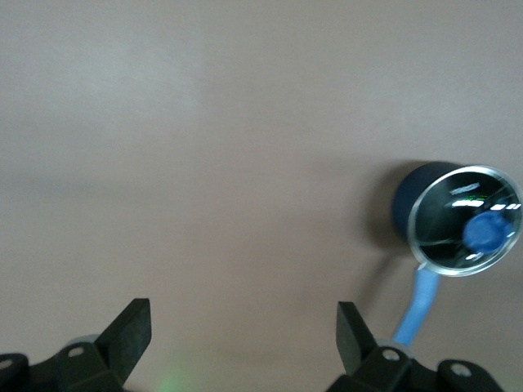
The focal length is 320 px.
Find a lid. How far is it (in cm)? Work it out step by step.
Location: (466, 216)
Edges: (423, 263), (508, 178)
Size in pixels = sqrt((508 - 423)**2 + (263 - 178)**2) = 120 px
Physical size ~ 17.7 cm
Distance from the camera = focal length * physical size / size in pixels = 320 * 17.7 / 120 = 47.2 cm
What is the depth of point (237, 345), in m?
0.61
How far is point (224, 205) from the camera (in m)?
0.55
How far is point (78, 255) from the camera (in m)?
0.56
